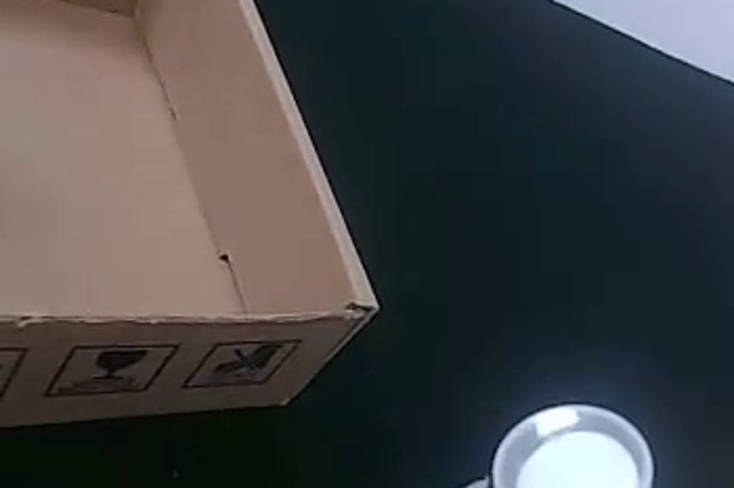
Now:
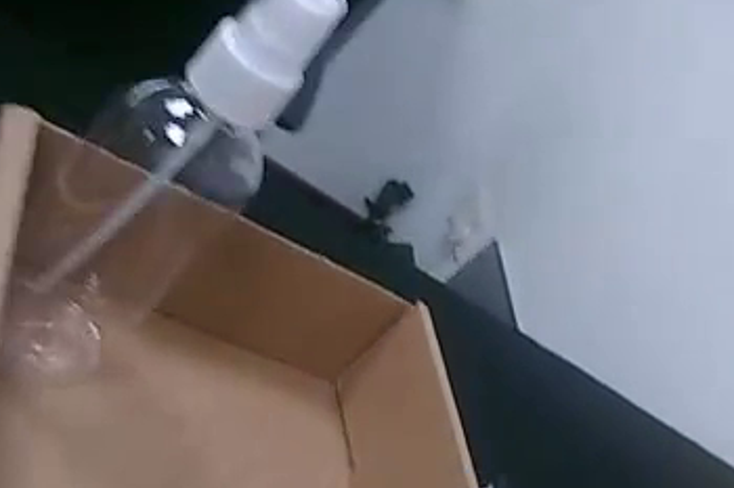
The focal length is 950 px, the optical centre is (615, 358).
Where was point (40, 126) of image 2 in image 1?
out of view
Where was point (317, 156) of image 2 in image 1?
out of view
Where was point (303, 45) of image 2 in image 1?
out of view
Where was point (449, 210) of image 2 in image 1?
out of view
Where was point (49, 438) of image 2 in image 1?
out of view
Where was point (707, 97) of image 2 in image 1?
out of view
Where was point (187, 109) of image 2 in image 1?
out of view
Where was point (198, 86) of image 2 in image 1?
out of view
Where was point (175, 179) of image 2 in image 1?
out of view
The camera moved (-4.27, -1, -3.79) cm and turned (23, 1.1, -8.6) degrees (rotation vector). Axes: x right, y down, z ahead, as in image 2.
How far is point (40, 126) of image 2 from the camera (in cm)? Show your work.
Match in image 1: out of view, so can't triangulate
Estimated depth ≈ 27.3 cm
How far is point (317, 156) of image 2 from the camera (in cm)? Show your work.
Match in image 1: out of view, so can't triangulate
Estimated depth ≈ 188.0 cm
